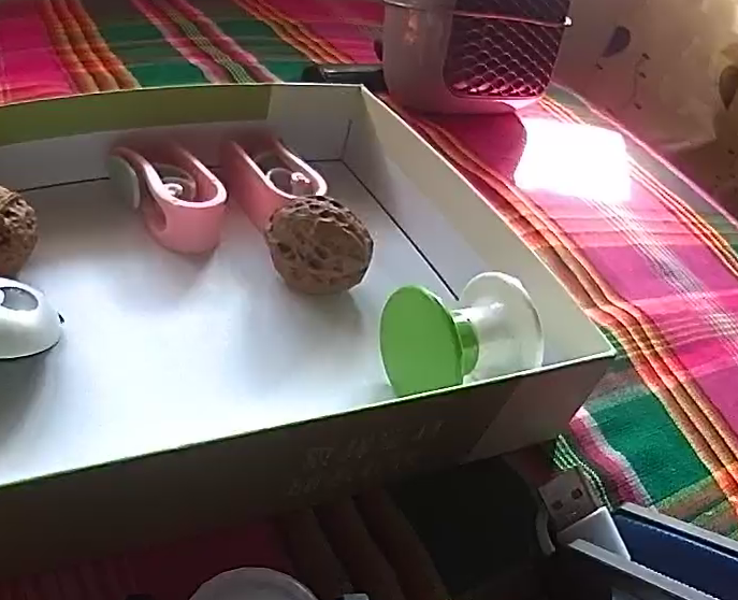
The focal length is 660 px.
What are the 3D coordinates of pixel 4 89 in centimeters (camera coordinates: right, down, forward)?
(-16.5, -11.0, 27.3)

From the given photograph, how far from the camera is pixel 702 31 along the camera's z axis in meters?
0.62

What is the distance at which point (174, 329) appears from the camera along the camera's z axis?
0.569ft

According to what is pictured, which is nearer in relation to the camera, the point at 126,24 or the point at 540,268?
the point at 540,268

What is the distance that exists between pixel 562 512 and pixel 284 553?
2.61 inches

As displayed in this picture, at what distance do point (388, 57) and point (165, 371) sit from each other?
0.744 feet

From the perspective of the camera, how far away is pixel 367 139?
0.25 m

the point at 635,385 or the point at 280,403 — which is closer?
the point at 280,403

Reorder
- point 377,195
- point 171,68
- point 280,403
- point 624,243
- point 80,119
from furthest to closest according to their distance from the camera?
point 171,68, point 624,243, point 377,195, point 80,119, point 280,403

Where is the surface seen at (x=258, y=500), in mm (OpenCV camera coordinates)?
(-22, 40, 125)

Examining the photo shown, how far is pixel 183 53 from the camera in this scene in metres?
0.35

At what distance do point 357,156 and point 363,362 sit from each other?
4.08 inches

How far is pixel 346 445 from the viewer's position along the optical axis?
0.413 feet

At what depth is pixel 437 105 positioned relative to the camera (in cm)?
33.4

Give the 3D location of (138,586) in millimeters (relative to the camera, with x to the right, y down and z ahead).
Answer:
(-45, 57, 117)

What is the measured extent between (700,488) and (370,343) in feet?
0.38

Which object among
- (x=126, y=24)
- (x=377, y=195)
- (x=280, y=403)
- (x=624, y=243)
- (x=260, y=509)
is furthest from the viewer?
(x=126, y=24)

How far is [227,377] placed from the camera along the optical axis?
0.543 ft

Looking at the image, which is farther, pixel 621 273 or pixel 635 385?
pixel 621 273

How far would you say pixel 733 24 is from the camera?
595mm

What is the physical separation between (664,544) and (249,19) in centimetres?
40.8

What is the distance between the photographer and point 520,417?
15.6 centimetres

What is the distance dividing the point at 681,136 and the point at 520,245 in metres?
0.61
